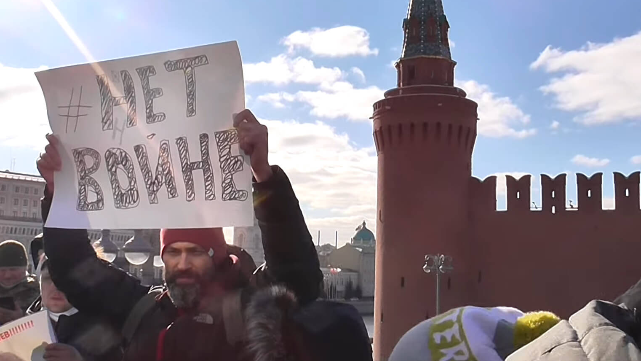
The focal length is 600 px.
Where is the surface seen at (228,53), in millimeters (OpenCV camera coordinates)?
(-356, -490, 2302)

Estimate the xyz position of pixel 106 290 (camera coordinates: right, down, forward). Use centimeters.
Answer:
(-96, 49, 269)

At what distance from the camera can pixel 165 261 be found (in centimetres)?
238

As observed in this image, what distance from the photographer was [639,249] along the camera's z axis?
14.0 meters

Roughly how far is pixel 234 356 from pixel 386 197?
1349 centimetres

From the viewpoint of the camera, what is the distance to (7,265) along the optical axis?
12.1 ft

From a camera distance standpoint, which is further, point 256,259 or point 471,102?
point 256,259

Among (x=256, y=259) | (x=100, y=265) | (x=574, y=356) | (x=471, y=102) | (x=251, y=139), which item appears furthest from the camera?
(x=256, y=259)

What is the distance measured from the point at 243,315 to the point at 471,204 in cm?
1411

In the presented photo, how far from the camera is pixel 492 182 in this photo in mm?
15590

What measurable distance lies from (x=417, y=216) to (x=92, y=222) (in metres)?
13.1

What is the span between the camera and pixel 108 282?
270 cm

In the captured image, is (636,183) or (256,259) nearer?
(636,183)

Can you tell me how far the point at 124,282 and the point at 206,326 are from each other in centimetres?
66

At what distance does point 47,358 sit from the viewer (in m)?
2.54

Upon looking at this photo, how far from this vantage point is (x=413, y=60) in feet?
52.0

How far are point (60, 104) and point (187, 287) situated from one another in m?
1.08

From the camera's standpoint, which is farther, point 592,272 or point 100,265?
point 592,272

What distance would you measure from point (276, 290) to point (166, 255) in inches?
21.7

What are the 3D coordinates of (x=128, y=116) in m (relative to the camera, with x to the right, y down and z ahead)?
(-0.83, -0.28, 2.58)

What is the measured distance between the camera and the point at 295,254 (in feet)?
7.06

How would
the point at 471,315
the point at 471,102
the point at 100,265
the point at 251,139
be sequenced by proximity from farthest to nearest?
the point at 471,102 > the point at 100,265 > the point at 251,139 > the point at 471,315

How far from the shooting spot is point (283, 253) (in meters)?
2.15
